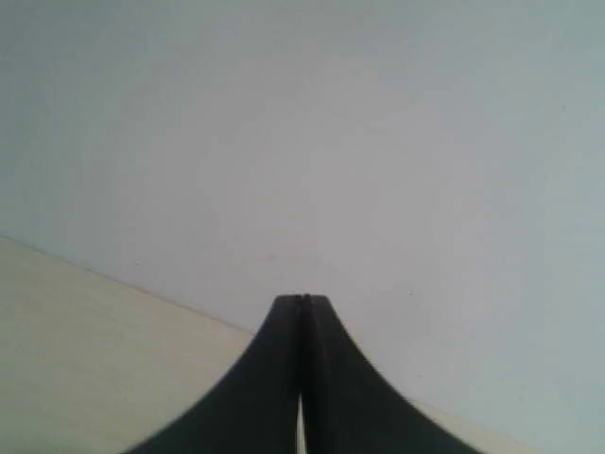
Q: Depth estimate for the point at 541,82, please. Roughly is fine.
A: 646 mm
Q: From the camera, how far is the point at 305,53? Roughly is fine.
A: 601 mm
Q: Find out if the point at 76,286 is farther than 1300 mm from the camera
True or false?
A: false
Q: How much distance separates the camera from the point at 384,37? Roughly is fine.
A: 607 mm
